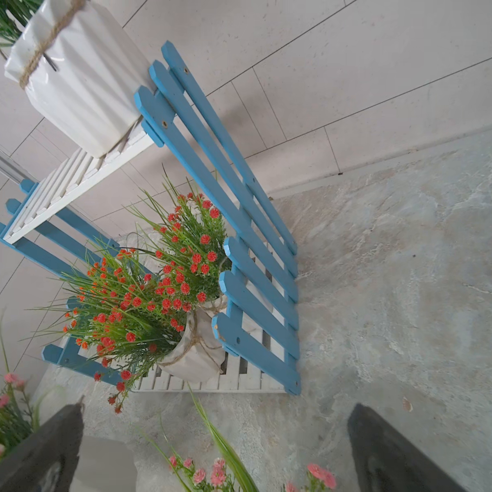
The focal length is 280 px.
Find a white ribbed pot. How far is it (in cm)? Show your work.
Location: (80, 93)
Edges: (44, 116), (120, 25)
Span in pixels = sqrt((120 - 44)^2 + (116 - 25)^2) = 119 px
Physical span: about 8.7 cm
Distance = focal length * physical span / span in pixels = 280 * 8.7 / 119 = 20.5 cm
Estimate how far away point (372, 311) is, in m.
0.318
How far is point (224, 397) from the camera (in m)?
0.376
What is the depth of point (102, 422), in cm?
49.0
